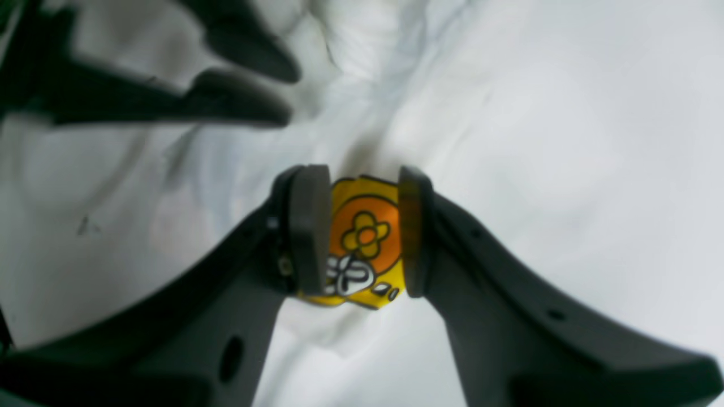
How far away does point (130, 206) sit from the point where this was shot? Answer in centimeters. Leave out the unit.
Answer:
23.1
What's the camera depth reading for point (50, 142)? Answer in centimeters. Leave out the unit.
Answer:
22.9
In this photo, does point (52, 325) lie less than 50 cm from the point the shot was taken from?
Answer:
Yes
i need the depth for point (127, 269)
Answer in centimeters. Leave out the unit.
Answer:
22.7
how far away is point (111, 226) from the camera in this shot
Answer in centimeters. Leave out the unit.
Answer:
23.0
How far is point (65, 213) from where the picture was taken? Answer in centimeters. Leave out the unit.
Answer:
22.9
